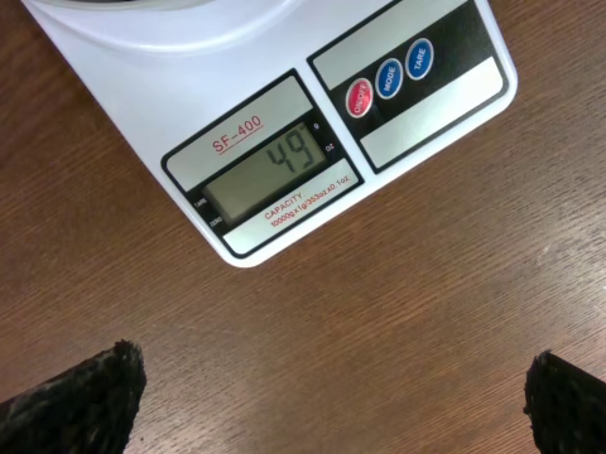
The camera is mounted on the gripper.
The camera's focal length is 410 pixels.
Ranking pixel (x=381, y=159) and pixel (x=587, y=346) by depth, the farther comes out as pixel (x=587, y=346).
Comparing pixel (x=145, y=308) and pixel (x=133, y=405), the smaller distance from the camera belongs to pixel (x=133, y=405).
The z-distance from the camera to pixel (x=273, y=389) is 8.9 in.
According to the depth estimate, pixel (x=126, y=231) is 8.2 in from the camera.
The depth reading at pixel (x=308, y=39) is 6.3 in.
